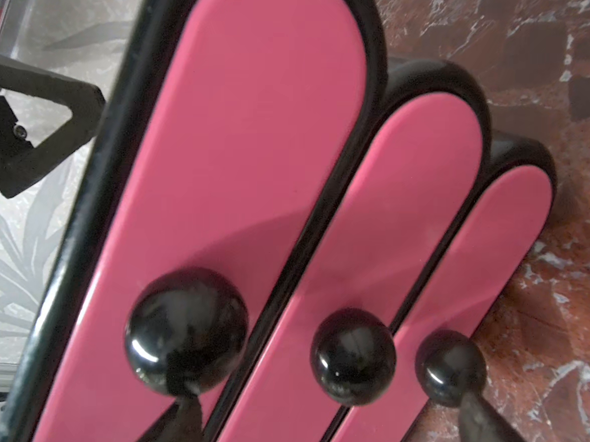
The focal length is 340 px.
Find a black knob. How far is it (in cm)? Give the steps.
Location: (352, 350)
Edge pixels: (322, 387), (384, 325)
Size in the image = sqrt((384 - 322)**2 + (387 - 325)**2) = 88 px
Actual size ~ 2.8 cm
Depth = focal length * actual size / size in the image = 340 * 2.8 / 88 = 10.8 cm
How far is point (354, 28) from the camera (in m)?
0.088
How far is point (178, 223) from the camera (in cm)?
9.0
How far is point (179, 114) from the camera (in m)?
0.080
